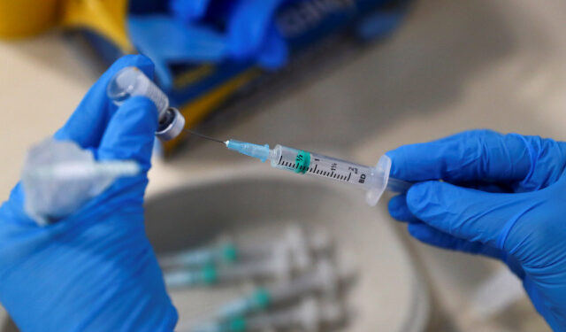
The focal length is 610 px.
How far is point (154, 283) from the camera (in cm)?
22.6
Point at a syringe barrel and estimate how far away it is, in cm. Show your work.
Location: (334, 169)
Edge pixels: (270, 154), (386, 182)
Apparent span = sqrt((386 - 270)**2 + (182 - 154)**2) = 119 px
True span ~ 4.7 cm
Distance = focal length * true span / apparent span = 610 * 4.7 / 119 = 24.1 cm
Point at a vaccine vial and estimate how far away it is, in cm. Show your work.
Location: (150, 91)
Edge pixels: (116, 73), (181, 130)
Apparent span = sqrt((181 - 116)**2 + (130 - 73)**2) = 86 px
True span ~ 3.2 cm
Distance = focal length * true span / apparent span = 610 * 3.2 / 86 = 22.7 cm
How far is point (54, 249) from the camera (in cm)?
21.0
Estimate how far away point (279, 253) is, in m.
0.332
